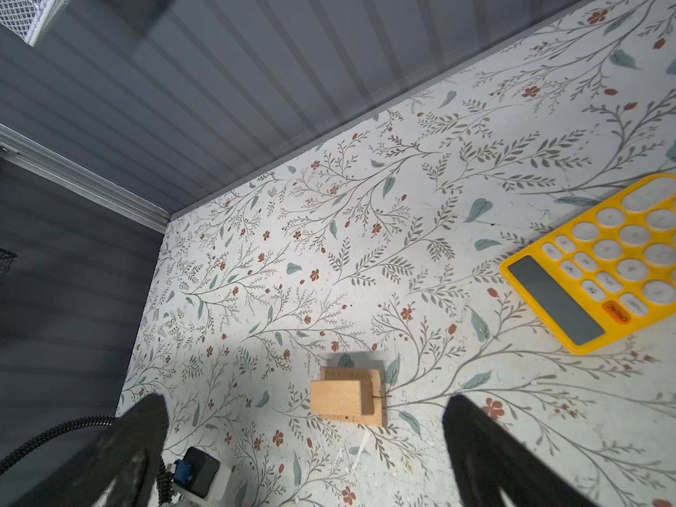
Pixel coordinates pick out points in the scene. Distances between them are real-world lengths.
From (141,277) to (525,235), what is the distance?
2.735 feet

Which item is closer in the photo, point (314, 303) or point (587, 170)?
point (587, 170)

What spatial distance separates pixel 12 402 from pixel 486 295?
2.670ft

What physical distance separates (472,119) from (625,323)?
0.250 meters

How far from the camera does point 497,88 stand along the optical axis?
0.369 m

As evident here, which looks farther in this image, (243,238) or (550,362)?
(243,238)

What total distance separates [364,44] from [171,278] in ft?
1.926

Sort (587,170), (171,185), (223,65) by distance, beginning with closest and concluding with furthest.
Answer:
(587,170), (223,65), (171,185)

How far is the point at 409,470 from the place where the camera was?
10.95 inches

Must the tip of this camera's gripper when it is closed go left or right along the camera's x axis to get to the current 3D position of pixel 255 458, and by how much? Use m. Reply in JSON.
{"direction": "left", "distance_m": 0.095}

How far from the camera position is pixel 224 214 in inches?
23.60

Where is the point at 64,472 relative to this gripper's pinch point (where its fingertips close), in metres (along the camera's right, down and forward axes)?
(-0.049, -0.003, -0.037)

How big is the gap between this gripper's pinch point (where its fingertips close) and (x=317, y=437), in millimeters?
280

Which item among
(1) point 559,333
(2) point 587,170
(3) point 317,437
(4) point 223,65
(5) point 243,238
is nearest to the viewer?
(1) point 559,333

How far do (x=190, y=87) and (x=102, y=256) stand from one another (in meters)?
0.474

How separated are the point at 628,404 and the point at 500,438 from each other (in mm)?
231

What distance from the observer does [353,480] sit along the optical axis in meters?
0.297

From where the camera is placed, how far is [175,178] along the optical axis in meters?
0.654

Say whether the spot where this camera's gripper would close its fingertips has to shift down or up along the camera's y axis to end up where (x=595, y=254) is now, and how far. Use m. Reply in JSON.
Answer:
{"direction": "up", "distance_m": 0.048}

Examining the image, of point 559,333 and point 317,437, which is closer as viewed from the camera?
point 559,333

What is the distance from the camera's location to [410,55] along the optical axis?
425mm

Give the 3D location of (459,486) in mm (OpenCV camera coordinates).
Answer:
(37, 67, 94)

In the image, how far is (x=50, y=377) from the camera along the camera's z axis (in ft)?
1.725

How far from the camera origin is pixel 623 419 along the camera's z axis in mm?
228

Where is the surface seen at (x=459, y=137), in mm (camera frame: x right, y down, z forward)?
(148, -136, 373)

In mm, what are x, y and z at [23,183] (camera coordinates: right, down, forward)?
(-678, -140, 533)

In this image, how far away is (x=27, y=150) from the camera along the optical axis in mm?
527
